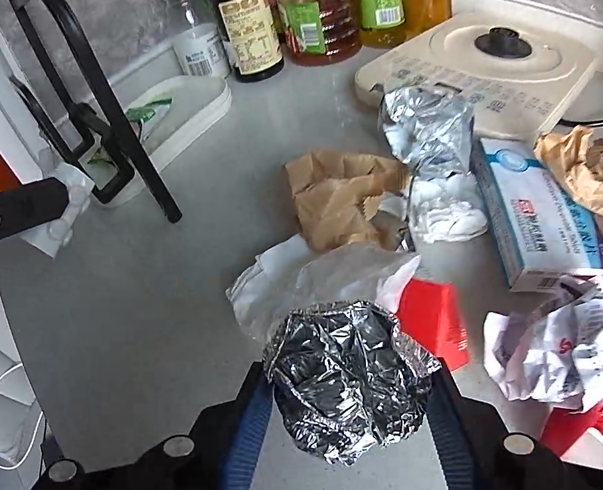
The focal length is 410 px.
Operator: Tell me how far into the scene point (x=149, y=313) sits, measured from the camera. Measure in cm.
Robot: About 25.8 cm.
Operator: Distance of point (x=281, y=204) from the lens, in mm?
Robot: It's roughly 290 mm from the lens.
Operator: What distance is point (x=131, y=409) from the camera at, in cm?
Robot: It's 21.6 cm away.
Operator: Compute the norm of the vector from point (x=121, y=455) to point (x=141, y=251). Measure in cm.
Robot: Around 15.3 cm.
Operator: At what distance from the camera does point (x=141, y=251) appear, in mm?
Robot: Close to 297 mm.
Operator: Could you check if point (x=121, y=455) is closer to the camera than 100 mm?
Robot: No.
